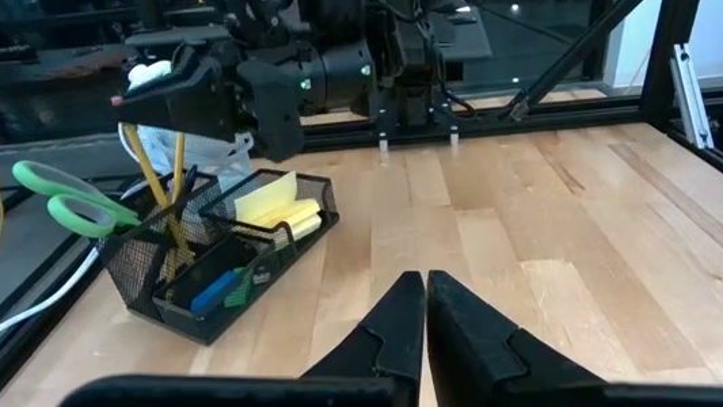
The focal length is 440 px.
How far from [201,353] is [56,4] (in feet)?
11.403

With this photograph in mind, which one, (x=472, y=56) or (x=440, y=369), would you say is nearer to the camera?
(x=440, y=369)

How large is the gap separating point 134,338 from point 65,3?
3.395 m

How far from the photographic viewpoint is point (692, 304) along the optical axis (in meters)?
0.333

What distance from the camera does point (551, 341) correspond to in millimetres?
322

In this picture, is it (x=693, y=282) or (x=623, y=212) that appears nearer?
(x=693, y=282)

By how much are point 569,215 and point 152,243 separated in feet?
1.335

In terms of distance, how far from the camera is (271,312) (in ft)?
1.279

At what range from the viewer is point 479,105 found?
29.22 inches

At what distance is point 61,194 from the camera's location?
0.313 meters

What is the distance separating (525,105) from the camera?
0.641m

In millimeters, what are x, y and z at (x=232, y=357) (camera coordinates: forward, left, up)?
(350, 102, -122)

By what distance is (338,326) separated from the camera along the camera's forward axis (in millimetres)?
364

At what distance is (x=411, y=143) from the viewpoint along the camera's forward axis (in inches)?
26.42

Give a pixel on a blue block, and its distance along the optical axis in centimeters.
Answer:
(217, 291), 37.4 centimeters

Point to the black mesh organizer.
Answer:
[217,258]

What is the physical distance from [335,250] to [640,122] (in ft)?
1.708

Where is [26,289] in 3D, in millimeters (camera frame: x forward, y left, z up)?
(1844, 1367, -353)

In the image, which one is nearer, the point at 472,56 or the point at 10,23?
the point at 472,56
